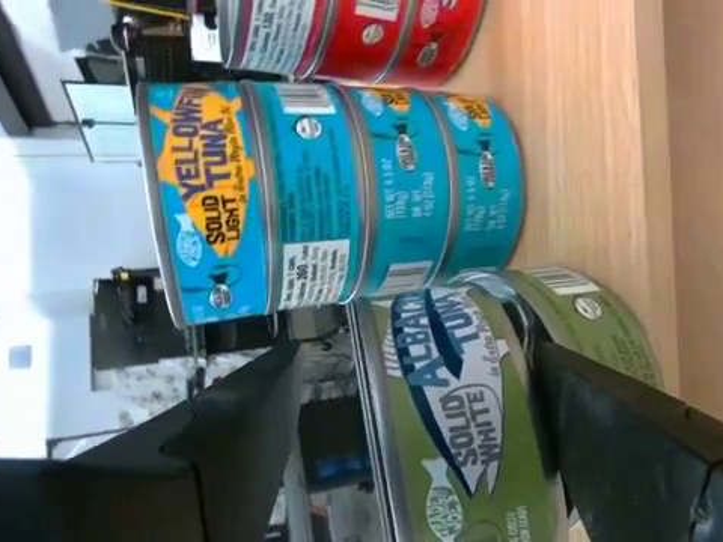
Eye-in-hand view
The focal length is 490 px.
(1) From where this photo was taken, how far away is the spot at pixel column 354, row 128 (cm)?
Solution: 15.6 centimeters
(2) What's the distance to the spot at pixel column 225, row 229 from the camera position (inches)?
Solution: 5.6 inches
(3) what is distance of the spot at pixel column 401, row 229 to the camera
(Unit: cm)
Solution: 15.9 centimeters
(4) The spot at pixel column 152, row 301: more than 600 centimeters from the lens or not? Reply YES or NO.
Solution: NO
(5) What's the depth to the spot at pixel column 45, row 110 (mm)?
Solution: 3627 millimeters
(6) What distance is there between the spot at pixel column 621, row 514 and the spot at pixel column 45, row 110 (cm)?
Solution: 442.4 centimeters
